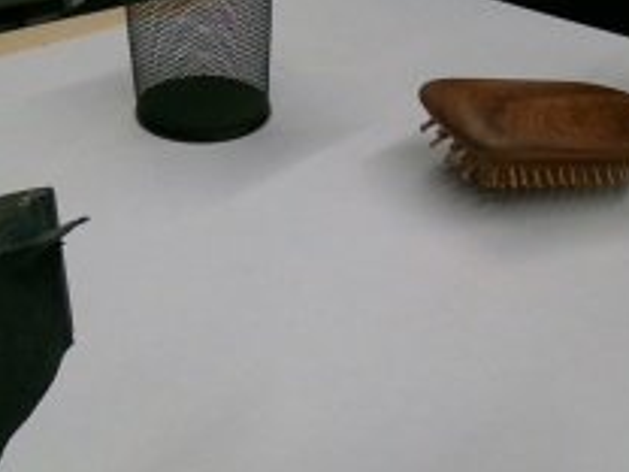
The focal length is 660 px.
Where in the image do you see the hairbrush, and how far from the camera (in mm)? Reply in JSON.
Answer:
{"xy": [542, 125], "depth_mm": 335}

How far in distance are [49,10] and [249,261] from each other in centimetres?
186.6

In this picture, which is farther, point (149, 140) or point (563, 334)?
point (149, 140)

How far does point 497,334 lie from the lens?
0.893 ft

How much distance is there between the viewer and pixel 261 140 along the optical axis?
0.398 metres

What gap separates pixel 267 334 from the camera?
0.266m

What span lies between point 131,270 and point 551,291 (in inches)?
7.46

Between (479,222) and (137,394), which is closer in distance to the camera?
(137,394)

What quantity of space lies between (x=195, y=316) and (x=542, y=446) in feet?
0.467

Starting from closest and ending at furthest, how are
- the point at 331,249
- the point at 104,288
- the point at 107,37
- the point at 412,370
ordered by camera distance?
the point at 412,370, the point at 104,288, the point at 331,249, the point at 107,37

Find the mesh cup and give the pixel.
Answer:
(198, 34)

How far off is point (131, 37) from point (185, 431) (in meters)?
0.234

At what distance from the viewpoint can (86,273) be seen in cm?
29.1

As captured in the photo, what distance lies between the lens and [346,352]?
0.853ft

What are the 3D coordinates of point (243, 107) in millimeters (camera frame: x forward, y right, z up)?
(385, -41, 76)

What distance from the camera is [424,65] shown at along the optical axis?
1.674ft

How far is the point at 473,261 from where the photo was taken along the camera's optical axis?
311 millimetres

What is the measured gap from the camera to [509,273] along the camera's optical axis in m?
0.305

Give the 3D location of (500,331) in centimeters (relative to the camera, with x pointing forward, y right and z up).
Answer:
(27.3, 7.8, -4.0)
